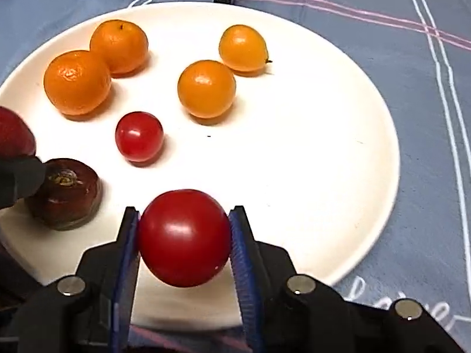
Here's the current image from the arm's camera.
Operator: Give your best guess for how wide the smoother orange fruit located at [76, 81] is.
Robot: 44mm
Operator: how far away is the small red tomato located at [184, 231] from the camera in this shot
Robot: 104mm from the camera.
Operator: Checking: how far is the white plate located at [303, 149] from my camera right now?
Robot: It's roughly 219mm from the lens.
